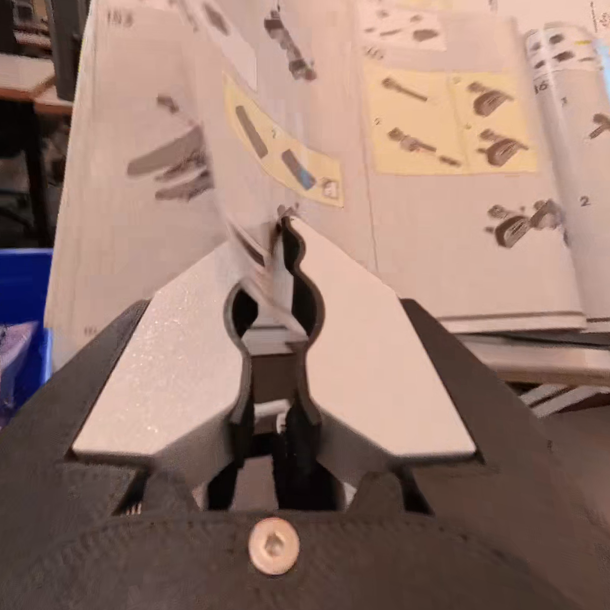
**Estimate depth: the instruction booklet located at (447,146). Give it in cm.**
Relative to the camera, the instruction booklet located at (447,146) sits at a depth of 21.3 centimetres.

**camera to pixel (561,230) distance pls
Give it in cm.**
Pixel (561,230) lies at roughly 21.0 centimetres from the camera.

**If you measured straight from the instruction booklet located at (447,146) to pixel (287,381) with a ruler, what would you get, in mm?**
The Euclidean distance from the instruction booklet located at (447,146) to pixel (287,381) measures 268 millimetres.

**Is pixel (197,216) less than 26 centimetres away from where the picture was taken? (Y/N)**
Y

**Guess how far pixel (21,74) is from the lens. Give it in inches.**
Measured from the camera, pixel (21,74) is 49.7 inches away.

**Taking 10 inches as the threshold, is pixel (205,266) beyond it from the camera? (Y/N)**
N

